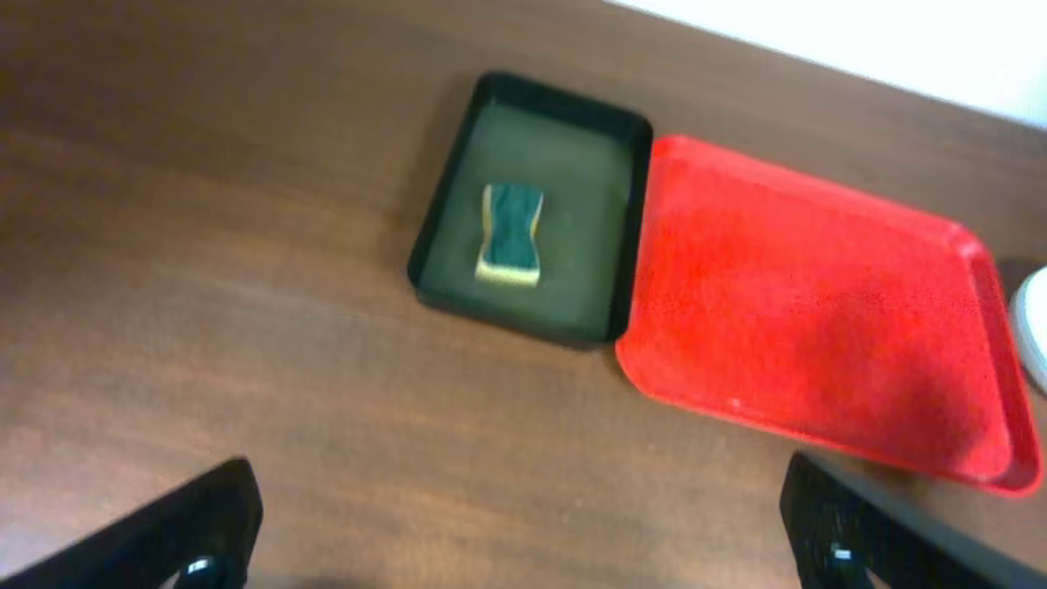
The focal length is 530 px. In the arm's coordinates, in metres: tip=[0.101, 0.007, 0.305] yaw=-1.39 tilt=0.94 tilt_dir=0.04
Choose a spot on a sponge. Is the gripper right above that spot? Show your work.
Sponge: at (511, 233)
Going straight down, the gripper lands at: (437, 544)
Gap right in the image: about 0.042 m
Gap up in the image: about 0.246 m
Image right, in the arm's axes = (cos(yaw), sin(yaw)) = (cos(-1.39), sin(-1.39)) = (0.180, -0.984)
Image up, in the arm's axes = (-sin(yaw), cos(yaw)) = (0.984, 0.180)
Move = gap right * image right + gap up * image up = 0.042 * (0.180, -0.984) + 0.246 * (0.984, 0.180) = (0.250, 0.003) m
Target = tip + move = (0.101, 0.007) + (0.250, 0.003) = (0.351, 0.010) m
Length of the move = sqrt(0.250^2 + 0.003^2) = 0.250 m
Lined up (within 0.02 m)? 0.250 >= 0.02, so no
